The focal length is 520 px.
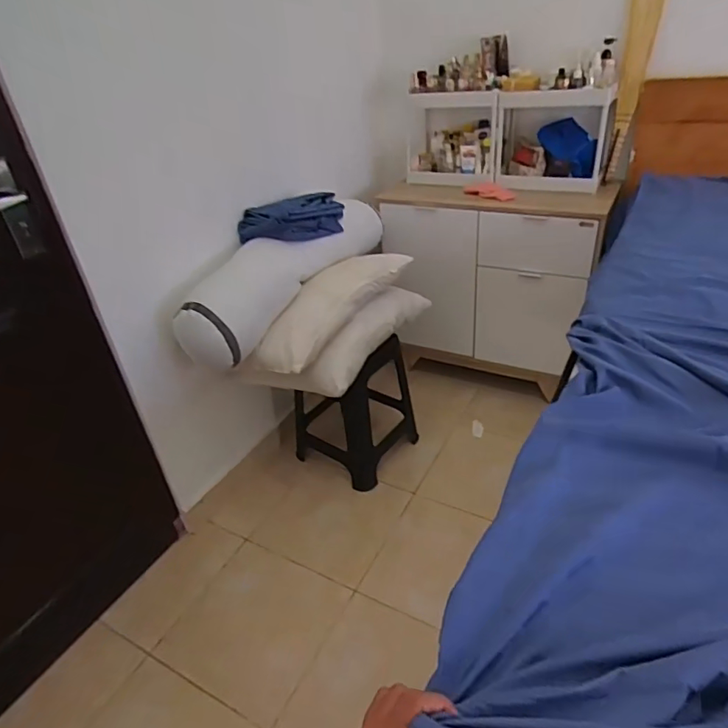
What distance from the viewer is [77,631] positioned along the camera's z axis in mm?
1354

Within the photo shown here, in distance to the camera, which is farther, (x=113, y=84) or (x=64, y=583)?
(x=64, y=583)

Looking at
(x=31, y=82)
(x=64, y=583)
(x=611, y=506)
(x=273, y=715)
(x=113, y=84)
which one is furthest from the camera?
(x=64, y=583)

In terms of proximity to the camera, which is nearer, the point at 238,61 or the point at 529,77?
the point at 238,61

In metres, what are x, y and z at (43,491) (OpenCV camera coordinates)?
(-0.772, 0.306, 1.255)

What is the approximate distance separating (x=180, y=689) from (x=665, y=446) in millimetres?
1207

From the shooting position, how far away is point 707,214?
1280mm

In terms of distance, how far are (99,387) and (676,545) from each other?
1.286 m

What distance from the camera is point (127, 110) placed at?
1.096m

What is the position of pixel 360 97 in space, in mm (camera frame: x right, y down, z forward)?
(-10, -826, 1614)

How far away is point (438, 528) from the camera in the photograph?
151.7 centimetres

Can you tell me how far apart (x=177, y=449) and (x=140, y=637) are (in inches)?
18.70

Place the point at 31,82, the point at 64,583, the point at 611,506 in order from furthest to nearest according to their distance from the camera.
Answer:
1. the point at 64,583
2. the point at 31,82
3. the point at 611,506

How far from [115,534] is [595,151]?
5.763 feet

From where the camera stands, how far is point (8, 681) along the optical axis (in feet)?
4.037

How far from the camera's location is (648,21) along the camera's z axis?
4.760 ft

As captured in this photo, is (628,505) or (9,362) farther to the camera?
(9,362)

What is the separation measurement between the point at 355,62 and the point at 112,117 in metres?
0.804

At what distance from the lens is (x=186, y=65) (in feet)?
3.908

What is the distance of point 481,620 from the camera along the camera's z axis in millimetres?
495

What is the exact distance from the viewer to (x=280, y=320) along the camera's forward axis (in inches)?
52.05

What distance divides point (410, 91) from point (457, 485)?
127.2 centimetres

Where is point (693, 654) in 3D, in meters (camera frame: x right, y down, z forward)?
(0.279, 0.246, 0.441)
